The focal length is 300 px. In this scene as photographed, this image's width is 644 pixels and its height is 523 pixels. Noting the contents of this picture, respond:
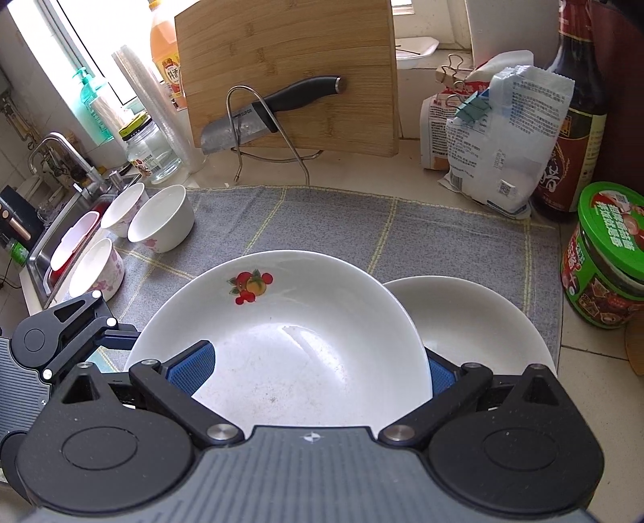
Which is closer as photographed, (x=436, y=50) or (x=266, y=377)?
(x=266, y=377)

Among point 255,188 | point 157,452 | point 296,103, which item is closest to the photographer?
point 157,452

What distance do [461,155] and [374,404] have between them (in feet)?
0.80

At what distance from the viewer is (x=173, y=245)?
1.246 feet

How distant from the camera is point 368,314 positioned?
0.461ft

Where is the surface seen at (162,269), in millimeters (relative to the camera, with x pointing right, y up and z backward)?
(-207, 9, -379)

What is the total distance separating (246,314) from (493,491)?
0.535 feet

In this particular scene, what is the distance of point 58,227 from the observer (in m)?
0.88

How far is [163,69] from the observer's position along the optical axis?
423 mm

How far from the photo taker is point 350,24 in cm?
21.0

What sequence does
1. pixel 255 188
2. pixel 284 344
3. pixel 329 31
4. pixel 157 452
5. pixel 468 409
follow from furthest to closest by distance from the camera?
pixel 255 188 → pixel 329 31 → pixel 284 344 → pixel 468 409 → pixel 157 452

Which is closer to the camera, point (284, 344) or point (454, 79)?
point (284, 344)

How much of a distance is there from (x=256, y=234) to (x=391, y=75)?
0.761ft

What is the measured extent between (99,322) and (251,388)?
116 mm

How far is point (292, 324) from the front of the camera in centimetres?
16.9

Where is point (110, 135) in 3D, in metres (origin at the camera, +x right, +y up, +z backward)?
(-0.660, 0.462, -0.740)

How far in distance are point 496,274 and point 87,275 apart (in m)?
0.56

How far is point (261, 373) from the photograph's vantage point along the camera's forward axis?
0.16 metres

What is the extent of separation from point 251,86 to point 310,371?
0.34 m

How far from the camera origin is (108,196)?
689 mm

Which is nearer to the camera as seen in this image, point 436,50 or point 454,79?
point 454,79

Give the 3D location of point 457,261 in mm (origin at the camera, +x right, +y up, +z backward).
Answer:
(130, 14, -244)

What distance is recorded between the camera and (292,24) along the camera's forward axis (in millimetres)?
240
